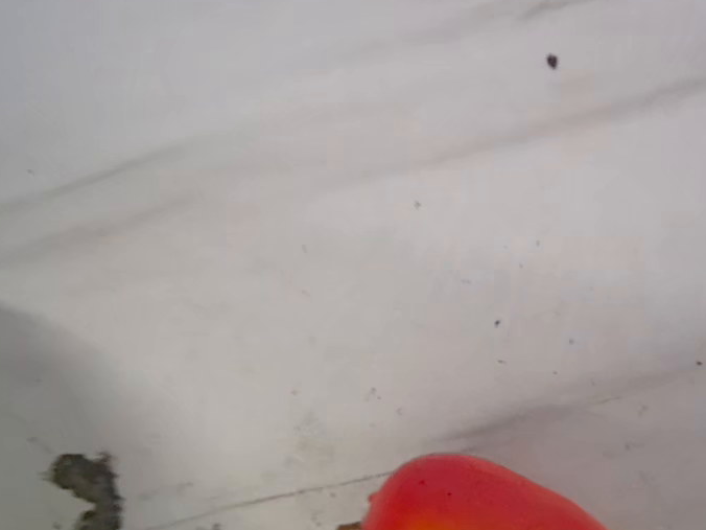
**Question:** Is it more than 0.37 meters from the camera to pixel 499,84? Yes or no?
**Answer:** no

**Question:** How much distance lies between pixel 699,201 and pixel 561,385, point to point? Give it in meters.
**Answer:** 0.072 meters

**Question:** Estimate how far from the lens pixel 293,198 is. Give it in meters.
**Answer:** 0.252 meters

**Question:** Between pixel 530,440 and pixel 293,198, what's the distance? Give it in meters.
**Answer:** 0.113 meters

**Question:** Quick one: depth of pixel 699,201? Give it in meters.
**Answer:** 0.217 meters

**Question:** Tell me the distance between the camera and pixel 530,440. Give it in meters.
**Answer:** 0.195 meters

